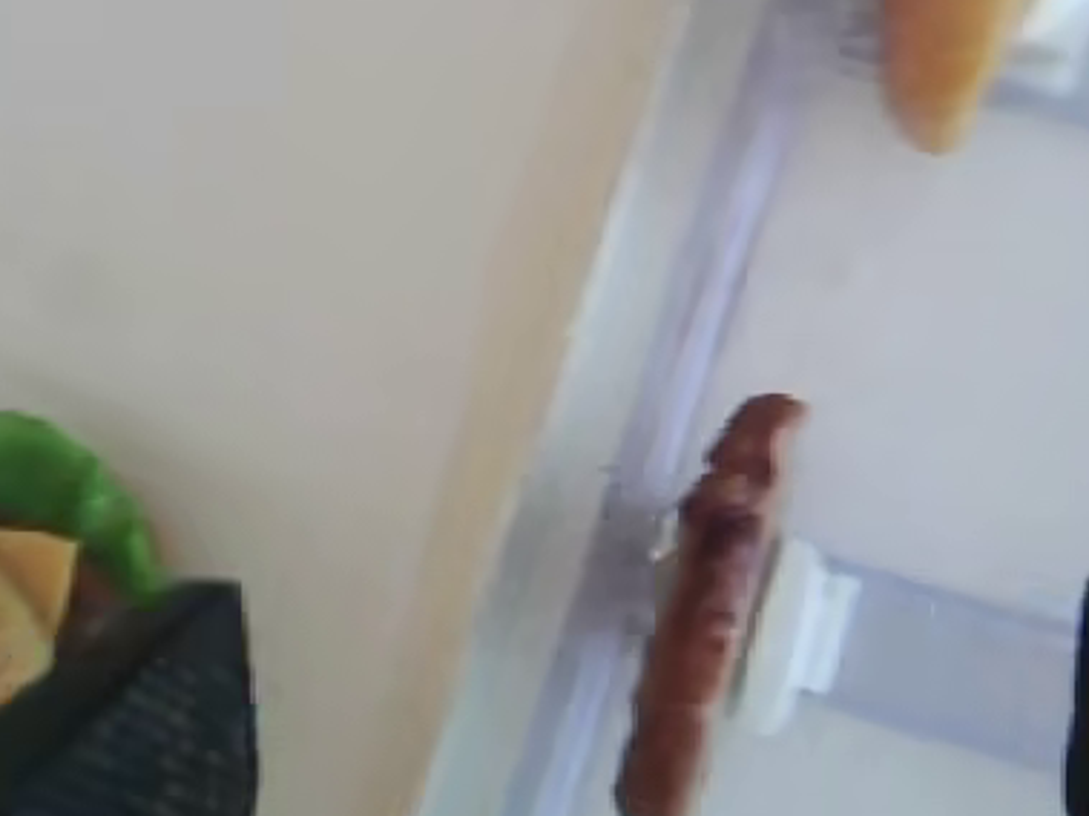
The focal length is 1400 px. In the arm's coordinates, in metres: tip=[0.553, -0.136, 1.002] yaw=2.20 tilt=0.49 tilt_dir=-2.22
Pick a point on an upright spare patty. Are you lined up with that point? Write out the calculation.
Upright spare patty: at (699, 616)
Going straight down, the gripper lands at: (762, 593)
Offset right in the image: about -0.011 m
Offset up in the image: about -0.003 m
Image right, in the arm's axes = (cos(yaw), sin(yaw)) = (cos(2.20), sin(2.20)) = (-0.589, 0.808)
Image up, in the arm's axes = (-sin(yaw), cos(yaw)) = (-0.808, -0.589)
Move = offset right * image right + offset up * image up = -0.011 * (-0.589, 0.808) + (-0.003) * (-0.808, -0.589) = (0.009, -0.007) m
Target = tip + move = (0.553, -0.136) + (0.009, -0.007) = (0.562, -0.143) m
Distance to move = sqrt(0.009^2 + (-0.007)^2) = 0.011 m
Lined up (within 0.02 m)? 0.011 < 0.02, so yes
